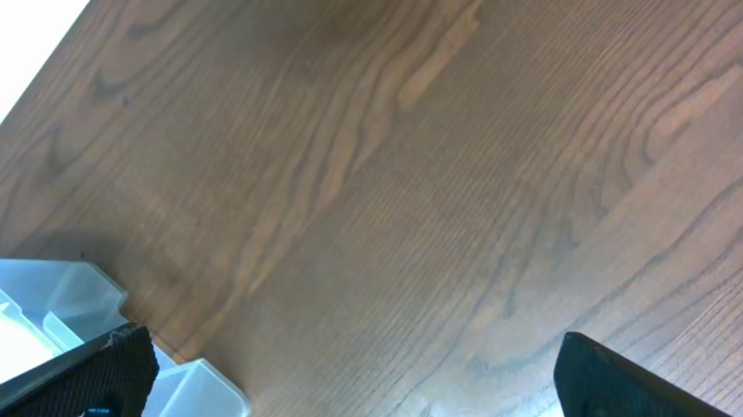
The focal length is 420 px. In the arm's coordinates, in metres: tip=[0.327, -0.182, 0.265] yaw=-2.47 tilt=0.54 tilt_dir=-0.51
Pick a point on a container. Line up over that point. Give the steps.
Container: at (68, 289)
Where the gripper would land: (420, 272)
Gap right in the picture ≈ -0.317 m
Gap up in the picture ≈ -0.021 m
Picture right, in the arm's axes = (cos(yaw), sin(yaw)) = (cos(-2.47), sin(-2.47)) = (-0.783, -0.622)
Picture up, in the arm's axes = (-sin(yaw), cos(yaw)) = (0.622, -0.783)
Move = gap right × picture right + gap up × picture up = -0.317 × (-0.783, -0.622) + (-0.021) × (0.622, -0.783) = (0.235, 0.214) m
Goal = tip + move = (0.327, -0.182) + (0.235, 0.214) = (0.562, 0.032) m
Length of the move = √(0.235² + 0.214²) = 0.318 m
Already lined up (within 0.02 m)? 0.318 ≥ 0.02, so no
